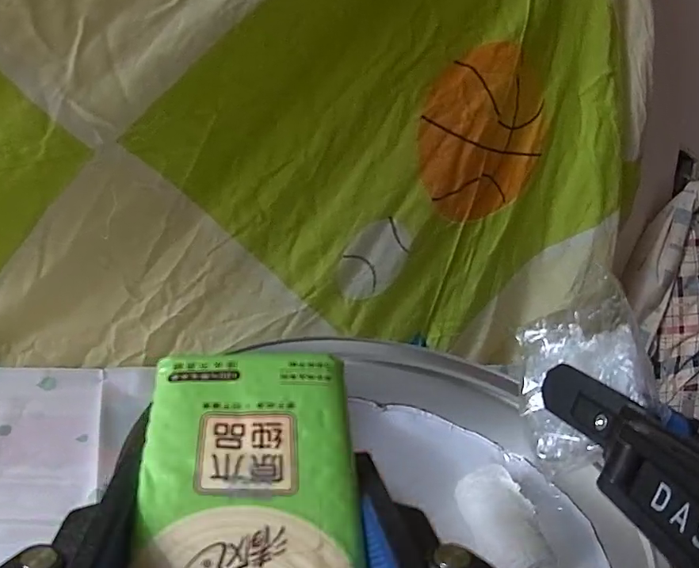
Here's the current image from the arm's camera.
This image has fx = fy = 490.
distance from camera to point 558,408: 6.4 inches
measured depth of the green tissue pack at 248,475: 3.7 inches
point 605,557 distance to camera: 8.7 inches
distance camera to point 425,284: 16.6 inches
